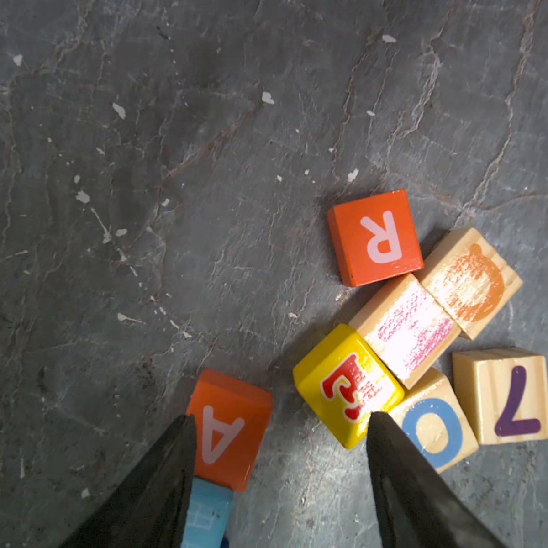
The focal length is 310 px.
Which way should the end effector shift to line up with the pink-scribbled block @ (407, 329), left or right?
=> Right
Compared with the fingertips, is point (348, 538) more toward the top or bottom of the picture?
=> Bottom
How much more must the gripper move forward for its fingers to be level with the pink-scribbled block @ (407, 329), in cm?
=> 2.8 centimeters
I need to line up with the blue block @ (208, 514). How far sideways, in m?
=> Left: 0.025 meters
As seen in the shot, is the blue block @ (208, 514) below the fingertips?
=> Yes
